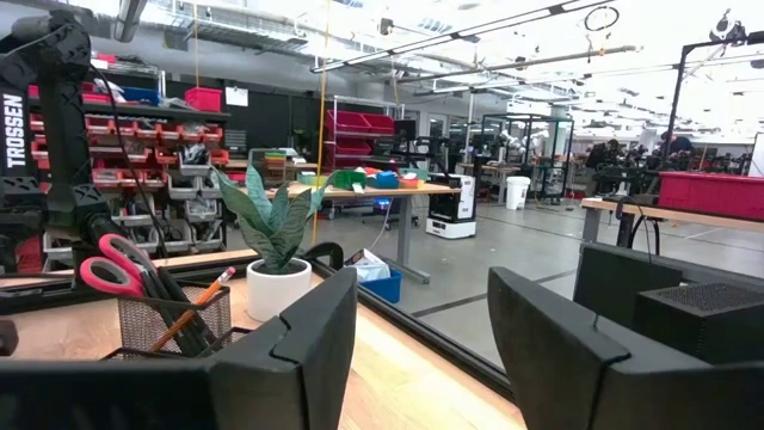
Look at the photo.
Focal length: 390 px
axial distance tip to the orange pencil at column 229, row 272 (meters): 0.273
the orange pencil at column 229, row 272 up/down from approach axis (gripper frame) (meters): down 0.147
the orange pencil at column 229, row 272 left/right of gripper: left
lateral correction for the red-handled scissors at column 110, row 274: left
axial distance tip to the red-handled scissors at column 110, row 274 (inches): 10.5
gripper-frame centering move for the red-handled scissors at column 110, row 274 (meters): left 0.304, down 0.146
